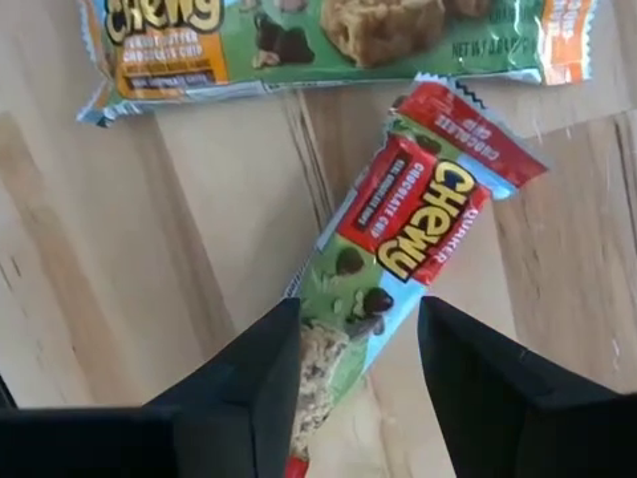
Could you estimate how far the green-orange bar at (339, 39) is from the camera? 10.1 cm
Could you estimate how far the red-and-green granola bar at (420, 233) is from the camera? 10.7 cm
Could you estimate how far the point at (173, 167) is from the camera? 13.0 cm
